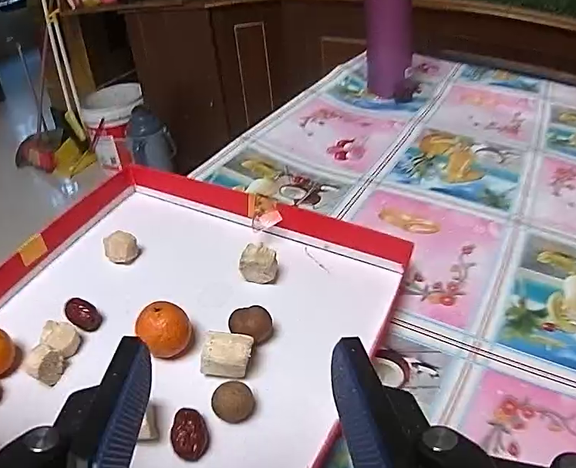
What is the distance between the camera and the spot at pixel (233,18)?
1435 mm

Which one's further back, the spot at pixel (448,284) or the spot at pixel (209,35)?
the spot at pixel (209,35)

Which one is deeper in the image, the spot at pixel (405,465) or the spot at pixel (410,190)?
the spot at pixel (410,190)

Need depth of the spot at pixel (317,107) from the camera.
565 mm

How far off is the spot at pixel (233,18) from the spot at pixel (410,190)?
1243 mm

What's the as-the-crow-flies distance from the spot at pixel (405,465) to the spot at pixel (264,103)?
1657 mm

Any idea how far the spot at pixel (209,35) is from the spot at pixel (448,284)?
1367 mm

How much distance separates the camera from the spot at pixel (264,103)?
1651 mm

